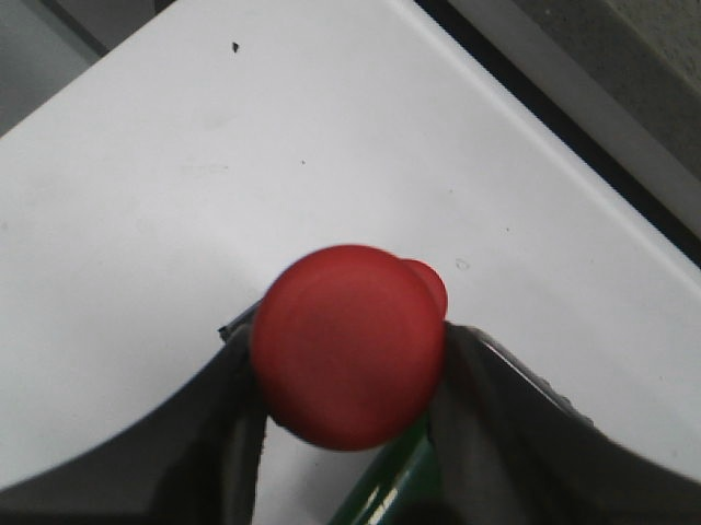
breadth of the red button at pixel (346, 338) (metres): 0.04
the red button at pixel (346, 338) depth (from camera) (metres): 0.10
